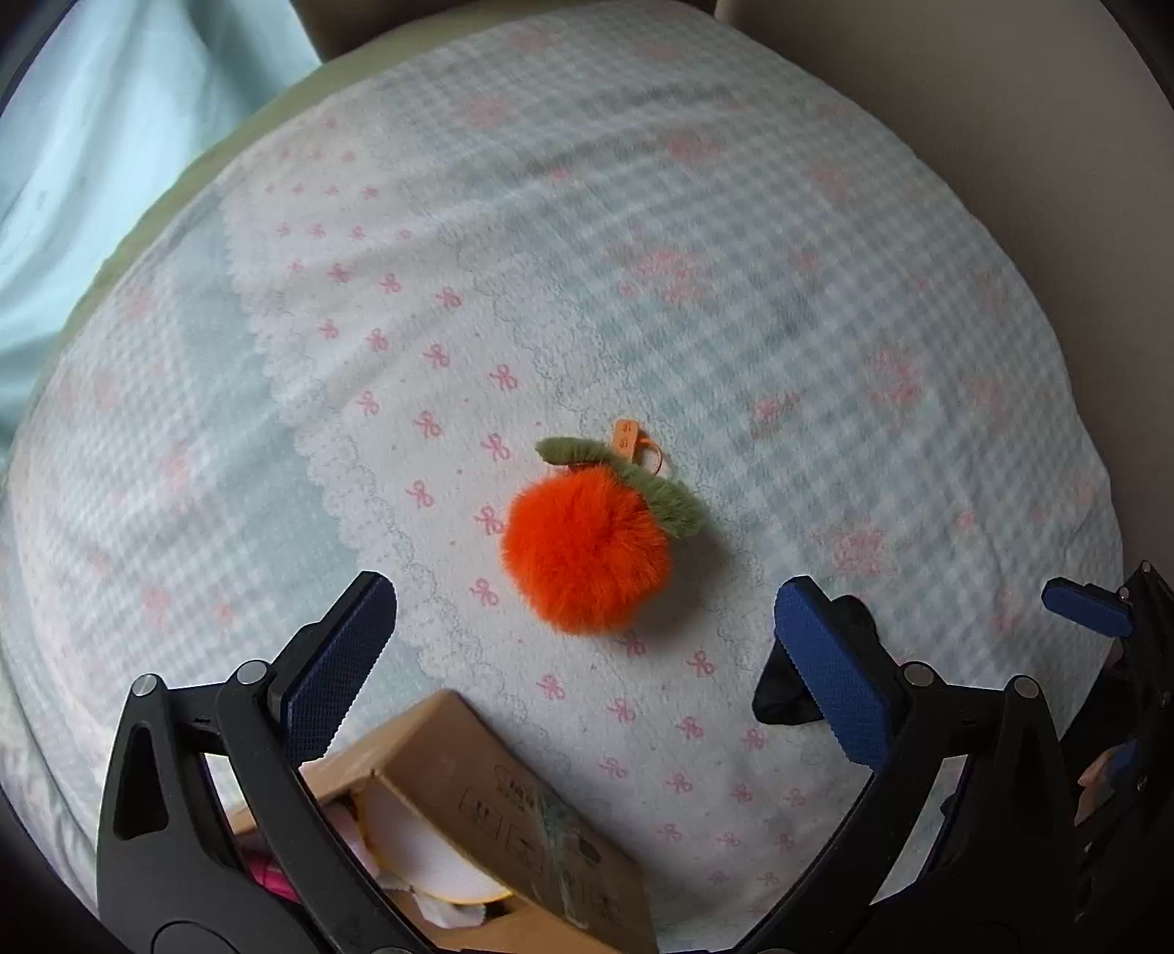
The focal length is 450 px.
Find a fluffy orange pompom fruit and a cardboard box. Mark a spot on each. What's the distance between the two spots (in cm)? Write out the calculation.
Fluffy orange pompom fruit: at (585, 548), depth ≈ 16.6 cm
Cardboard box: at (478, 773), depth ≈ 16.0 cm
Difference across the image ≈ 11.9 cm
Depth difference = 16.6 - 16.0 = 0.6 cm
Total distance = sqrt(difference across the image^2 + depth difference^2) = sqrt(11.9^2 + 0.6^2) = 11.9 cm
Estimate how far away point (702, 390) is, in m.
0.235
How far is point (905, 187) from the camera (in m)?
0.261
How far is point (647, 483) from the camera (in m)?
0.179
